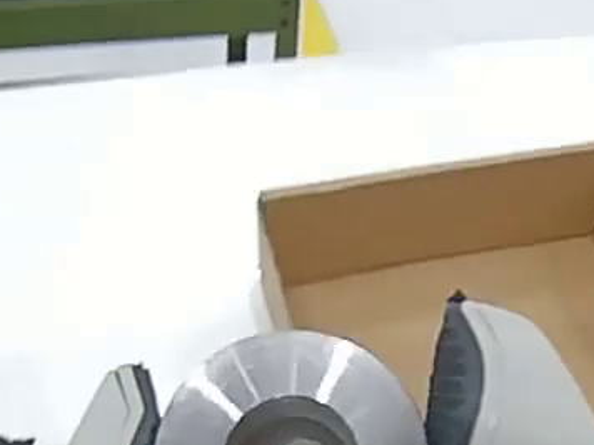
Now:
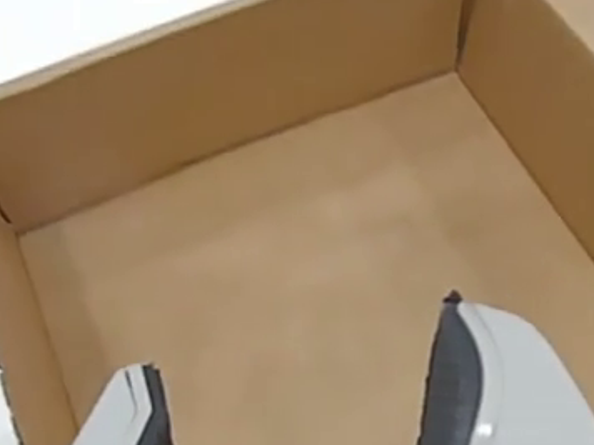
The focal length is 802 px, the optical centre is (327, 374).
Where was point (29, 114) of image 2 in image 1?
[312, 209]
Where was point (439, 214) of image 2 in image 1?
[573, 333]
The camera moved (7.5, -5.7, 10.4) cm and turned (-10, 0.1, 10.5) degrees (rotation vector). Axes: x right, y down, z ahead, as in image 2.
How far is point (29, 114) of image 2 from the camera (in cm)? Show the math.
Same point in image 1: (312, 209)
Lens distortion: small
Without the rotation = (312, 209) rotated by (10, -0.1, -10.5) degrees = (265, 63)
Disparity in x = 265 − 29 = 236 px
Pixels from centre = 265 − 327 = -62 px
Depth = (focal length × move right − pixels from centre × move ahead) ÷ disparity = (802 × 7.5 − (-62) × 10.4) ÷ 236 = (6015 − (-644.8)) ÷ 236 = 6659.8 ÷ 236 = 28.2 cm
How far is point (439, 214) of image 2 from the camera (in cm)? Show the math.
Same point in image 1: (573, 333)
Lens distortion: small
Without the rotation = (573, 333) rotated by (10, -0.1, -10.5) degrees = (554, 145)
Disparity in x = 554 − 439 = 115 px
Pixels from centre = 554 − 327 = 227 px
Depth = (focal length × move right − pixels from centre × move ahead) ÷ disparity = (802 × 7.5 − 227 × 10.4) ÷ 115 = (6015 − 2360.8) ÷ 115 = 3654.2 ÷ 115 = 31.8 cm
